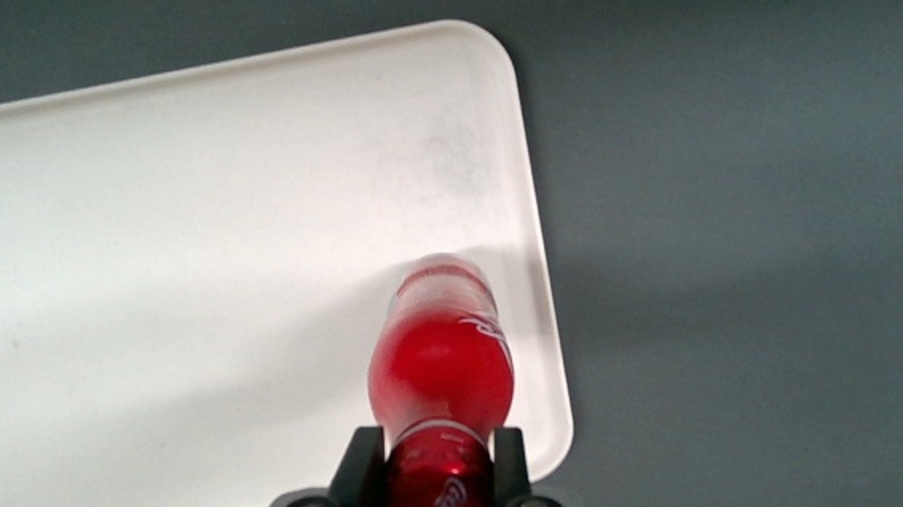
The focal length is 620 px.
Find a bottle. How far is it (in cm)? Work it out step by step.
Position in the image: (441, 373)
Edges: (372, 408), (508, 408)
Apparent size = 508 - 372 = 136 px
True size ≈ 4.2 cm
Distance = focal length × true size / apparent size = 620 × 4.2 / 136 = 19.1 cm
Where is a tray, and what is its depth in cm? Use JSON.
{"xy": [182, 246], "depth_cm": 34.5}
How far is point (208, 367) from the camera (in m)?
0.357
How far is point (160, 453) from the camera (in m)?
0.365
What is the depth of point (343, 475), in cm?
12.6
